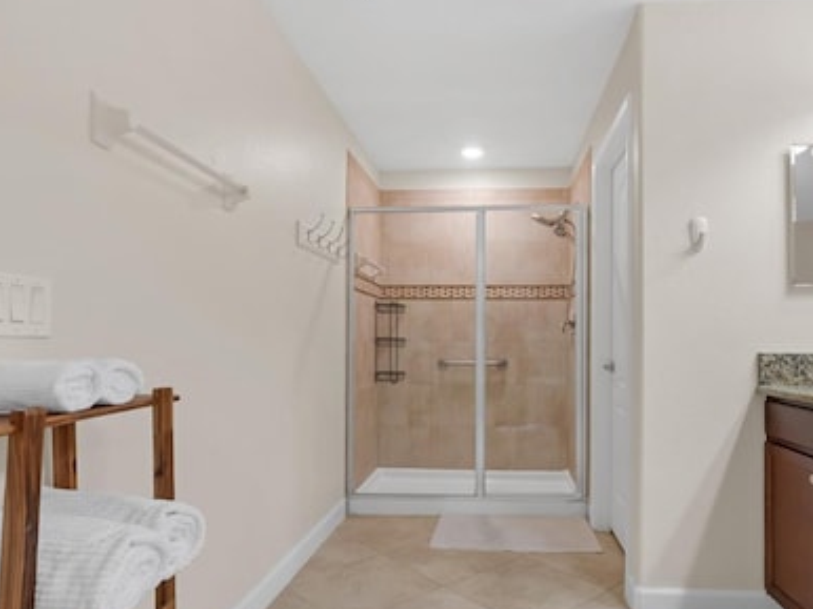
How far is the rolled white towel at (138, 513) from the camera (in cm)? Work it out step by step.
Opposite edges: (46, 487), (196, 556)
True size: about 29.2 cm
Size in pixels = sqrt((196 - 46)^2 + (556 - 487)^2) = 165 px
Focal length: about 540 px
Distance from the camera = focal length * true size / size in pixels = 540 * 29.2 / 165 = 95.6 cm
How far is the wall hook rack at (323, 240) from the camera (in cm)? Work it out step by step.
Opposite edges: (294, 237), (346, 237)
True size: about 28.1 cm
Size in pixels = 346 - 294 = 52 px
Distance from the camera = focal length * true size / size in pixels = 540 * 28.1 / 52 = 291.8 cm
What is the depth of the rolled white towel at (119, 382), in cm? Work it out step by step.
Opposite edges: (98, 381), (144, 381)
True size: about 8.2 cm
Size in pixels = 144 - 98 = 46 px
Distance from the camera = focal length * true size / size in pixels = 540 * 8.2 / 46 = 96.3 cm
